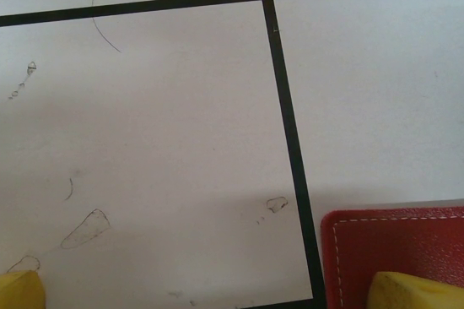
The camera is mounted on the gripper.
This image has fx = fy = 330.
### Determine the displacement, expressed in the gripper frame, that brings the fingertips to the red card holder at (425, 243). No need to be exact.
right 6 centimeters, up 1 centimeter and forward 1 centimeter

